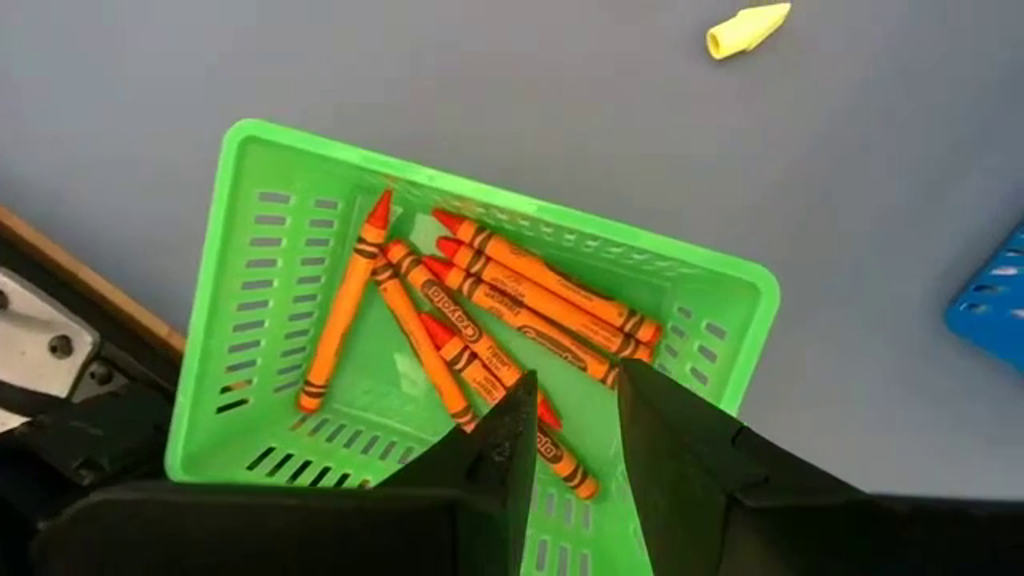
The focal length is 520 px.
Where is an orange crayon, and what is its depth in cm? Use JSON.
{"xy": [474, 234], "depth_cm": 18.3}
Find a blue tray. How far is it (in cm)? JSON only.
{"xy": [986, 309], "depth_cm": 15.9}
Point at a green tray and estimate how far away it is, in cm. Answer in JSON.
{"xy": [300, 183], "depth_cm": 16.5}
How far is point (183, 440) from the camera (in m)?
0.154
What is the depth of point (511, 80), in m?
0.186
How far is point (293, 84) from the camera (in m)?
0.196
